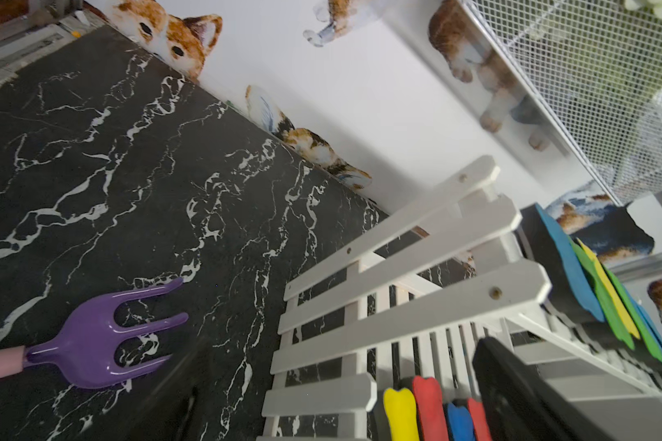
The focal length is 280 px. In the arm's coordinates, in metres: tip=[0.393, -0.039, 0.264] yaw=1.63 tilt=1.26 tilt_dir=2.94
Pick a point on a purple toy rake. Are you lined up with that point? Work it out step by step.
Purple toy rake: at (81, 349)
Where the gripper would land if lowered straight down: (169, 406)
Error right in the image ≈ -0.079 m
Error up in the image ≈ 0.032 m
Image right, in the arm's axes = (cos(yaw), sin(yaw)) = (cos(1.63), sin(1.63)) = (-0.059, 0.998)
Image up, in the arm's axes = (-sin(yaw), cos(yaw)) = (-0.998, -0.059)
Move = error right * image right + error up * image up = -0.079 * (-0.059, 0.998) + 0.032 * (-0.998, -0.059) = (-0.027, -0.081) m
New position = tip + move = (0.393, -0.039) + (-0.027, -0.081) = (0.366, -0.120) m
Length of the move = sqrt((-0.027)^2 + (-0.081)^2) = 0.085 m
Lined up (within 0.02 m)? 0.085 >= 0.02, so no
